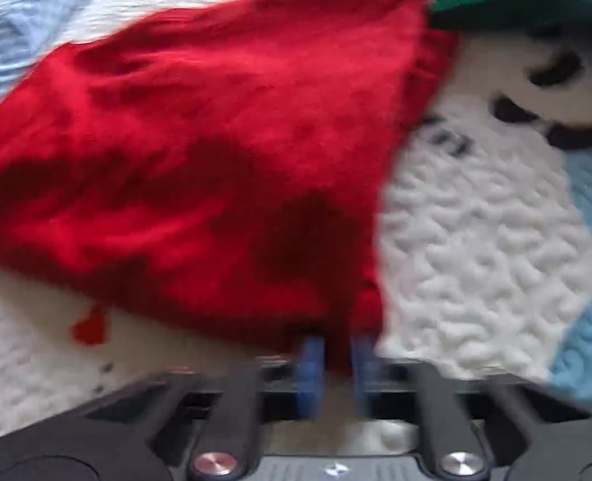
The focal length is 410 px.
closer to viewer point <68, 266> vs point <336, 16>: point <68, 266>
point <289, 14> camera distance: 0.278 m
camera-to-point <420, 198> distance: 0.195 m
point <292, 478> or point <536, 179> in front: point <292, 478>
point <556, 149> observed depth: 0.182 m
